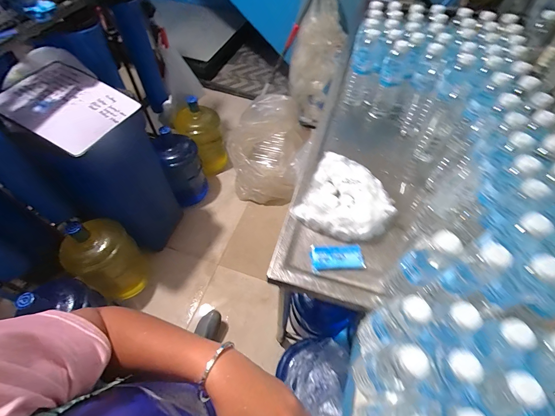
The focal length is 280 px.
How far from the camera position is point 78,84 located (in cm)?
109.7

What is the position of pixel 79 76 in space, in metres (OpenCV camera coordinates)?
(-0.764, -0.509, 1.098)

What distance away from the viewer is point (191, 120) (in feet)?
5.24

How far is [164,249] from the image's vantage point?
1550 mm

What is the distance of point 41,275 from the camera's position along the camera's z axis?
1.17 meters

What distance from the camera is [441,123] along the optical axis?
685 millimetres

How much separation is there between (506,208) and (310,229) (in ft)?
1.19

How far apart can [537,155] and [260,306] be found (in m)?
1.20

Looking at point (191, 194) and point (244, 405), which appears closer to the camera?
point (244, 405)

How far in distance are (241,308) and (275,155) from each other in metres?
1.02

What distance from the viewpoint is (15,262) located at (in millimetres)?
1042

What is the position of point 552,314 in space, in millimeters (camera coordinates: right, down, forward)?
(414, 161, 426)

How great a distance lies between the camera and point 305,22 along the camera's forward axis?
5.582ft

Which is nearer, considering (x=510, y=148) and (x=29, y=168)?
(x=510, y=148)

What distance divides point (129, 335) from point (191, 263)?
1.25 metres

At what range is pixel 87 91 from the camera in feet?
3.26

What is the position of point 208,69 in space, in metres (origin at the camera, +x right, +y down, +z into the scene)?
(-0.636, -1.284, 2.629)

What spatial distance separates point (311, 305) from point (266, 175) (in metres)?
0.82

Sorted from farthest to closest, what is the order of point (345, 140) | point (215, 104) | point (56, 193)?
point (215, 104) → point (56, 193) → point (345, 140)

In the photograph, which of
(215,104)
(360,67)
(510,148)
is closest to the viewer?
(510,148)

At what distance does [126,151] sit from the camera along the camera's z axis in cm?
110.6

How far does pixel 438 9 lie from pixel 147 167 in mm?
1149

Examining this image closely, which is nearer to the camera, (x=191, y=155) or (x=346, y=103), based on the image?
(x=346, y=103)
